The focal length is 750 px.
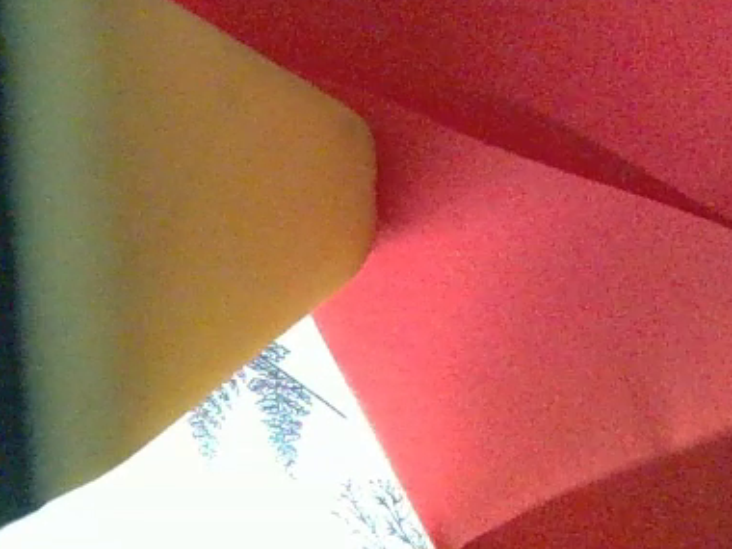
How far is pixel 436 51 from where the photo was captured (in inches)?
2.98

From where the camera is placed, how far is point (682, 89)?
6.1 cm

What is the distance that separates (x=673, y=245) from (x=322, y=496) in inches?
2.46

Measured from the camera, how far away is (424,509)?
0.09m

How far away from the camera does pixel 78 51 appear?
0.05 meters

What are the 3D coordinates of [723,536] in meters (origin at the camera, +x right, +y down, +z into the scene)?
(0.032, 0.024, 0.064)

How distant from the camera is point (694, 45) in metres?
0.06

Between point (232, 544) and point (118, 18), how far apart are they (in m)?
0.10

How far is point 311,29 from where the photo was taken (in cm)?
8.5

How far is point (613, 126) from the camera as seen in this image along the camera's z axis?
66mm

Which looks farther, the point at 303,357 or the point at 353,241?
the point at 303,357

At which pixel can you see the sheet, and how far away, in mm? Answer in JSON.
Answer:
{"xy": [673, 284], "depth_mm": 63}

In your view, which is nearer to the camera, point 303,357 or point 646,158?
point 646,158

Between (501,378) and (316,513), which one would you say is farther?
(316,513)

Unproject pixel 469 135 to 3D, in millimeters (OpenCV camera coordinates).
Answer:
(10, -13, 72)

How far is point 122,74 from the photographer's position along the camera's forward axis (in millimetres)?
48

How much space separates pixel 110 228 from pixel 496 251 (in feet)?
0.12
